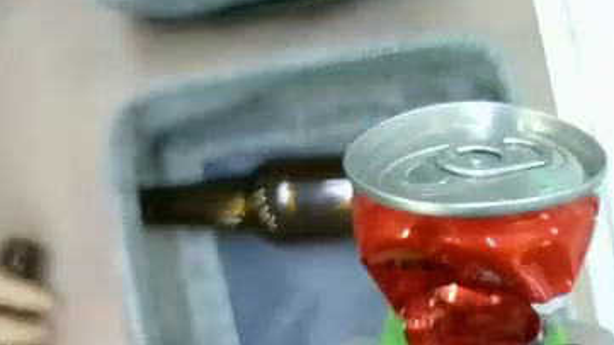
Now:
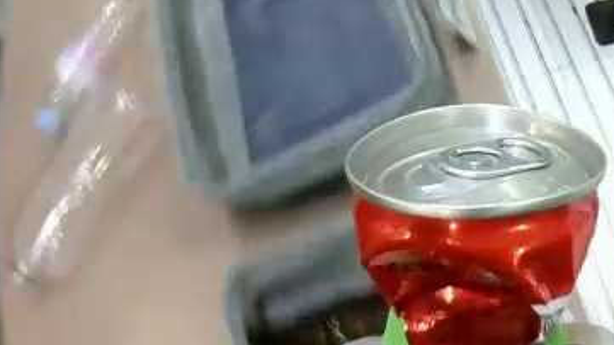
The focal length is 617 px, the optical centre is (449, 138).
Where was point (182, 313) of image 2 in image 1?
[56, 152]
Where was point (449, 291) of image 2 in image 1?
moved
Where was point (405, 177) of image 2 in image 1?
moved
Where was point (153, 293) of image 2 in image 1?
[23, 122]
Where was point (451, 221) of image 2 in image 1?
moved
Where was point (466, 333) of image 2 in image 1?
moved
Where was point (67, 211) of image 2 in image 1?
out of view
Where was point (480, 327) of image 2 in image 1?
moved
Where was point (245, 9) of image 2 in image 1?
out of view
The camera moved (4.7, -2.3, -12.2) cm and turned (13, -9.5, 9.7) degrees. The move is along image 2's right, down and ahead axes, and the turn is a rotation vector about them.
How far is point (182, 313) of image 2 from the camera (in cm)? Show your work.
Same point in image 1: (56, 152)
Lens distortion: too large to triangulate
Depth ~ 51.4 cm
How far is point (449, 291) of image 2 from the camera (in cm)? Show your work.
Same point in image 1: it moved, so can't triangulate
Depth ~ 11.5 cm
